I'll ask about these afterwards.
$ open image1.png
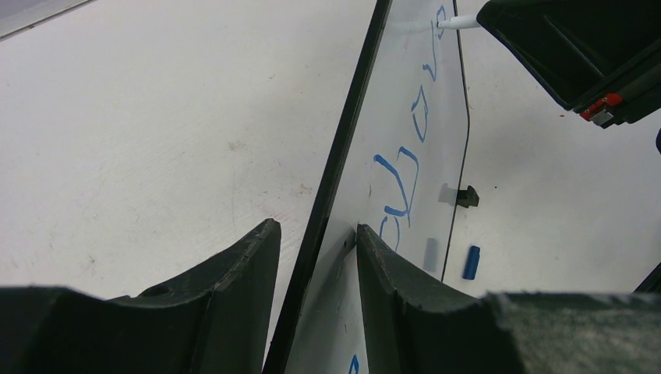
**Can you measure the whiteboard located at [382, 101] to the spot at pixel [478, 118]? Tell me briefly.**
About 35.2 cm, straight-line.

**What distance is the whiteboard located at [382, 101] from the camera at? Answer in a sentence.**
That's 16.2 cm.

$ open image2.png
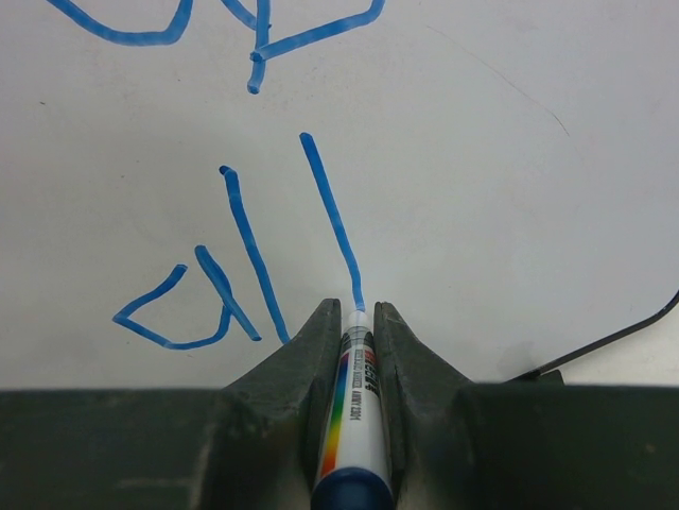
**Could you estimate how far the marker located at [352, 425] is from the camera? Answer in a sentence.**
I'd say 8.2 cm.

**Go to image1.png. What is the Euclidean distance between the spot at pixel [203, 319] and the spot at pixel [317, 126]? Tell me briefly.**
roughly 37.7 cm

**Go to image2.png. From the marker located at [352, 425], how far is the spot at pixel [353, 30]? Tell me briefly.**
Just about 9.8 cm.

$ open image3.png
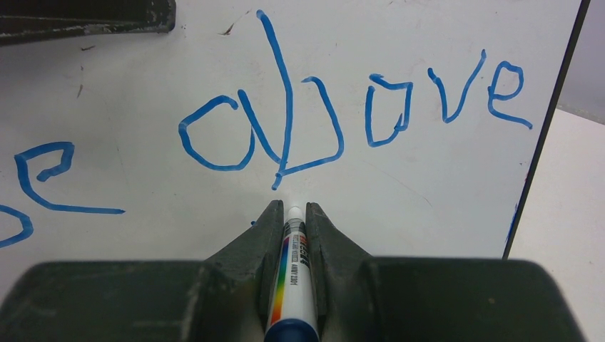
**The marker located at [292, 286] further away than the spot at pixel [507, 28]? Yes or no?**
no

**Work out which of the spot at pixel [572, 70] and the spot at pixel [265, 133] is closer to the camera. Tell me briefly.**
The spot at pixel [265, 133], I think.

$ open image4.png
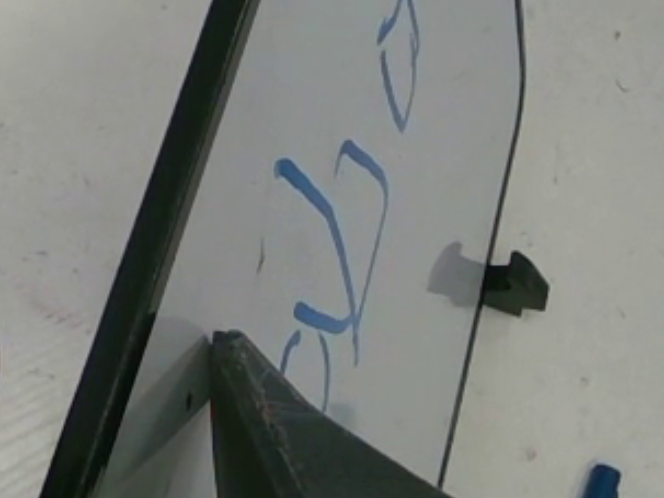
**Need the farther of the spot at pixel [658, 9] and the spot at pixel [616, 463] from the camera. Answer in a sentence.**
I'd go with the spot at pixel [658, 9].

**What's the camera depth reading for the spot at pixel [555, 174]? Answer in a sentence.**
The camera is 48.3 cm from the spot at pixel [555, 174].

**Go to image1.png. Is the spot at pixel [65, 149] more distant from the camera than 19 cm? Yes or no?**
yes

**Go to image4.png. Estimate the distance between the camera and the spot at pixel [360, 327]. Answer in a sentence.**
I'd estimate 24.2 cm.

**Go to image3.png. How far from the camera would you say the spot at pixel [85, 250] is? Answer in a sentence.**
I'd estimate 16.0 cm.

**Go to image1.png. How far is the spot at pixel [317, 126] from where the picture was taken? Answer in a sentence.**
That's 42.4 cm.

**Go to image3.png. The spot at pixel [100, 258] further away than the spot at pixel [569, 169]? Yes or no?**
no

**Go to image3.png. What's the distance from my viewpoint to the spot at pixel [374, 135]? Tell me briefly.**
17.2 cm, roughly.

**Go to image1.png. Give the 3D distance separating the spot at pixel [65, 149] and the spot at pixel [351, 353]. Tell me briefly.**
Around 39.5 cm.

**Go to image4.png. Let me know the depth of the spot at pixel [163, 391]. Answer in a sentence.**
It's 13.2 cm away.

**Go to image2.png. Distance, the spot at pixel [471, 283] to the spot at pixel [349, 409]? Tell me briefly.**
10.3 cm or so.

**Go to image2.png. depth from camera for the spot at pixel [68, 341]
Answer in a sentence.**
I'd estimate 15.3 cm.

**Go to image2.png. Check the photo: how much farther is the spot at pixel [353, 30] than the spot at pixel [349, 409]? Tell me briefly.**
Roughly 3.4 cm.

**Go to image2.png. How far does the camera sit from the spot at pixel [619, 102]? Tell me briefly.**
Estimated at 15.0 cm.

